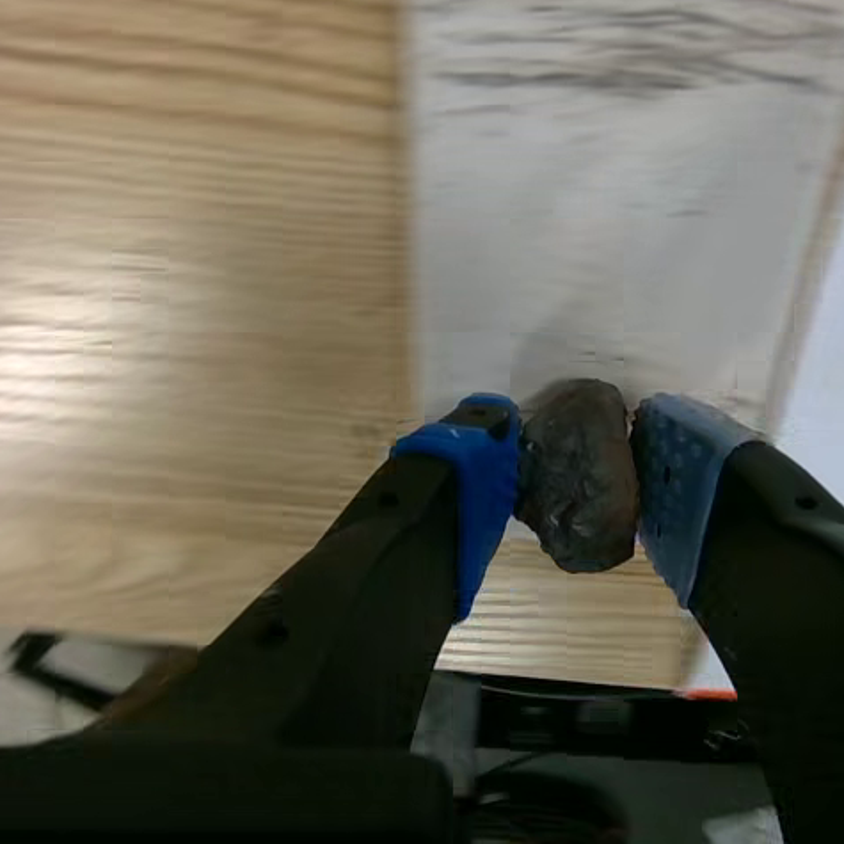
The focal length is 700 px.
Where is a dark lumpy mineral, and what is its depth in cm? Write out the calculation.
Location: (578, 496)
Endpoints: (576, 381), (576, 571)
Span in the image = 571 − 381 = 190 px
True span ≈ 3.6 cm
Depth = focal length × true span / span in the image = 700 × 3.6 / 190 = 13.3 cm
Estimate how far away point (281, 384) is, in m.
0.13
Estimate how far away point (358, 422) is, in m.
0.13
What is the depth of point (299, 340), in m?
0.12
